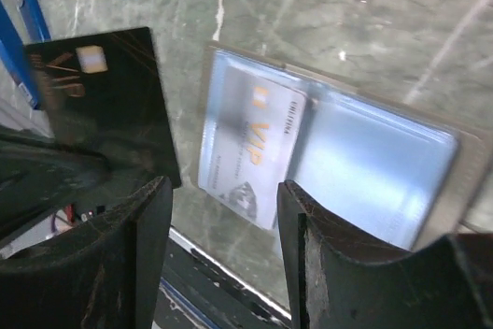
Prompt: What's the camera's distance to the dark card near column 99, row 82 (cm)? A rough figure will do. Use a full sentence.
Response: The dark card near column 99, row 82 sits 16 centimeters from the camera.

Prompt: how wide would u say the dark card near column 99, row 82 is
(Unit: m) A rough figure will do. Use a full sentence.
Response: From the image, the width of the dark card near column 99, row 82 is estimated at 0.05 meters.

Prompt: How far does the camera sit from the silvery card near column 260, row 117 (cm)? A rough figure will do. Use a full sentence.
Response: From where the picture was taken, the silvery card near column 260, row 117 is about 20 centimeters away.

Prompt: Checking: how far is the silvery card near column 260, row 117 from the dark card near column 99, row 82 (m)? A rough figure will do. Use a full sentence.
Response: distance from the silvery card near column 260, row 117 to the dark card near column 99, row 82 is roughly 0.09 meters

